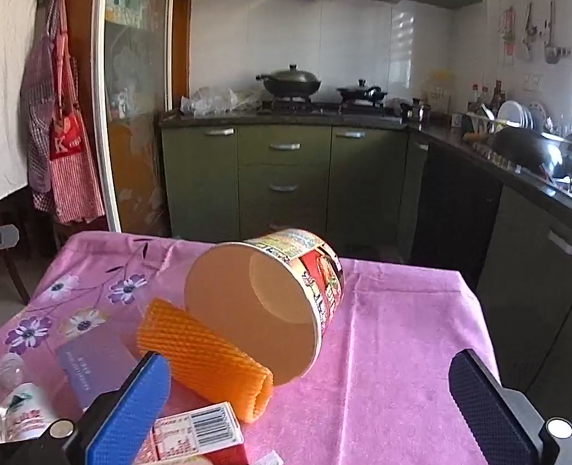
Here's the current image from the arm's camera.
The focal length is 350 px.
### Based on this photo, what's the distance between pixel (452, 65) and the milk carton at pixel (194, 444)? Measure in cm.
245.3 cm.

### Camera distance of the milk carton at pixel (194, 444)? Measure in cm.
17.5 cm.

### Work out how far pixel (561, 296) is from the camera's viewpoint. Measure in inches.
24.0 in.

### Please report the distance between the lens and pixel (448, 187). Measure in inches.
49.5 in.

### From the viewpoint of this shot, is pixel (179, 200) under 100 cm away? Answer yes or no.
No.

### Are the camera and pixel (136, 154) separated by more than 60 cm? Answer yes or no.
Yes.

